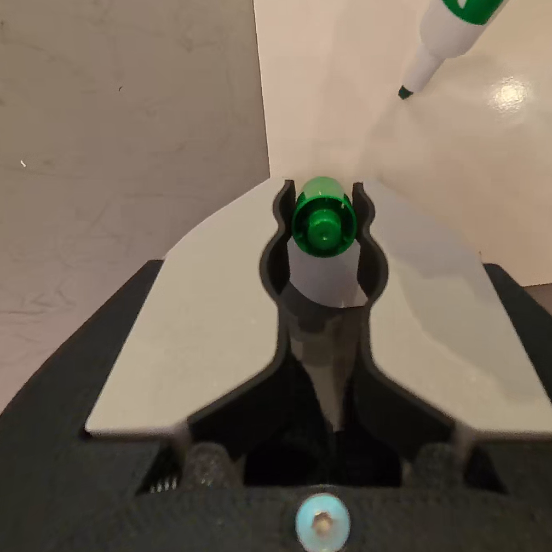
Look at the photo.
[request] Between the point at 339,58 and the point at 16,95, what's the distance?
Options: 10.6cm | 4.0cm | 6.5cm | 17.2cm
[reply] 10.6cm
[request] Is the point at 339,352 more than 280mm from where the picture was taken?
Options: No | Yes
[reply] No
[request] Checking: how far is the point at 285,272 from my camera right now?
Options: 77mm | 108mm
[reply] 108mm
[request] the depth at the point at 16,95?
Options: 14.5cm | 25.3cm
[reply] 14.5cm
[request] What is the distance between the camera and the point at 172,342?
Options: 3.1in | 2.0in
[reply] 3.1in
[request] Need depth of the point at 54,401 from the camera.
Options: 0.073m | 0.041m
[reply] 0.073m
